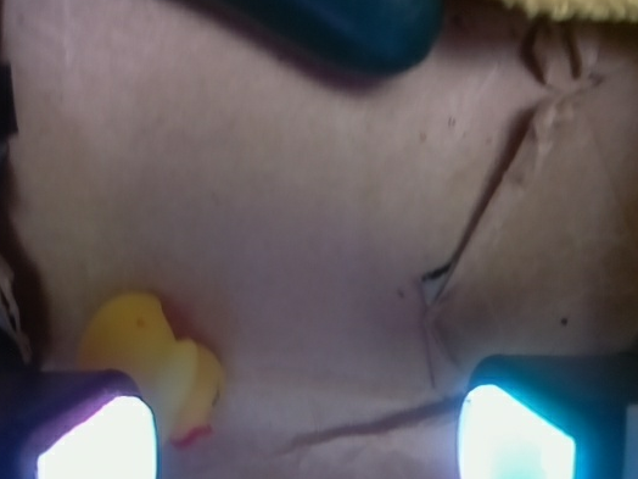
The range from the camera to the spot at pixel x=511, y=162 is 8.7 cm.
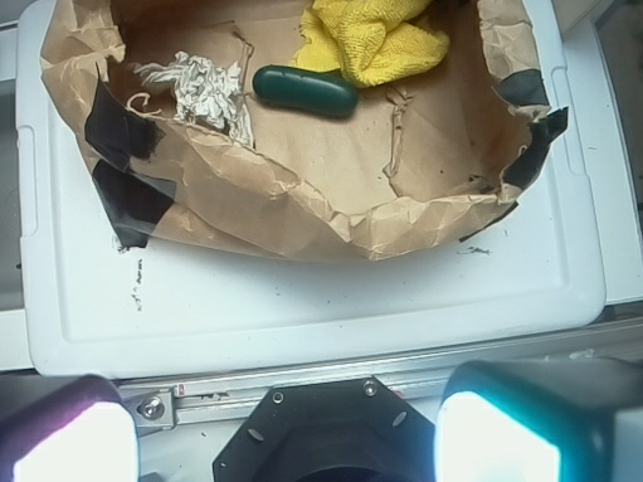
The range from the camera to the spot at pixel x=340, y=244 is 17.5 cm.
